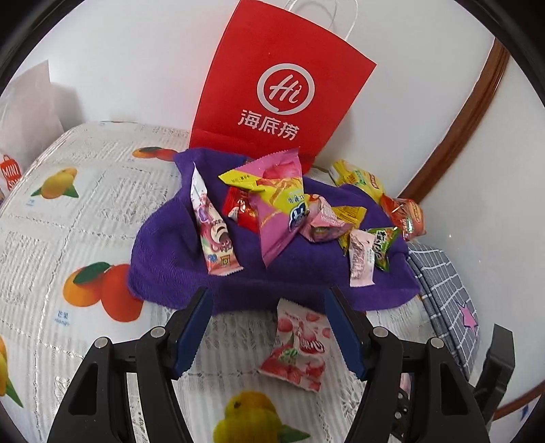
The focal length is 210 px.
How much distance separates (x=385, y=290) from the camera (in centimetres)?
21.7

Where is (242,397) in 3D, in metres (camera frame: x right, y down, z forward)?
(-0.020, 0.123, 0.125)

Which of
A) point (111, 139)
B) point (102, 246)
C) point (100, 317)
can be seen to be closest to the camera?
point (100, 317)

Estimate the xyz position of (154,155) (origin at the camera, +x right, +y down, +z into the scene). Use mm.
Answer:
(-182, -130, 280)

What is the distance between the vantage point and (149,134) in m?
0.316

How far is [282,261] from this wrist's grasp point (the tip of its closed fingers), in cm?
10.4

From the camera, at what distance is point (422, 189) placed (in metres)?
0.576

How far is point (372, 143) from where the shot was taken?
472mm

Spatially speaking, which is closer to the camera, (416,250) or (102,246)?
(102,246)

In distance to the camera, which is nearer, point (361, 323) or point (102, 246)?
point (361, 323)

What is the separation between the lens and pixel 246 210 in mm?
232

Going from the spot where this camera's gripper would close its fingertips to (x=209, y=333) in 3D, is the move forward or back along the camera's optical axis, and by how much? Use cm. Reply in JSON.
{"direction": "forward", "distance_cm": 2.3}

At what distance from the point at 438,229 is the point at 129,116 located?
91.6 centimetres

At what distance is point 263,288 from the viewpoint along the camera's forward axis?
16.2cm

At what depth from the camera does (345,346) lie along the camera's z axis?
0.078m

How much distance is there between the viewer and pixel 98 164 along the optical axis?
215 mm

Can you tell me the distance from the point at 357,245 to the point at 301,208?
0.107 m

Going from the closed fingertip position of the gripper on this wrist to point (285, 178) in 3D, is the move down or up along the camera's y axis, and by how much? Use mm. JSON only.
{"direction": "up", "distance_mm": 96}

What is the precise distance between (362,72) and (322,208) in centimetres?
23.8

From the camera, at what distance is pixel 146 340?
6.5 centimetres

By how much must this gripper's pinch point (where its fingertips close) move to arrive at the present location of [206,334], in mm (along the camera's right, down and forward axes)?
(-51, 44, 21)

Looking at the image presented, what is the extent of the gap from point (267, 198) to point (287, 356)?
13.9 cm

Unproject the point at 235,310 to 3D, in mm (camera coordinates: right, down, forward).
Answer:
(-29, 64, 172)

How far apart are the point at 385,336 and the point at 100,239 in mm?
235

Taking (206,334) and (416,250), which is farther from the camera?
(416,250)

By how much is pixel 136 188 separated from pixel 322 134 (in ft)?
0.979

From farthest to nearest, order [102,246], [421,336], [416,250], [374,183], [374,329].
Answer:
[374,183]
[416,250]
[421,336]
[102,246]
[374,329]
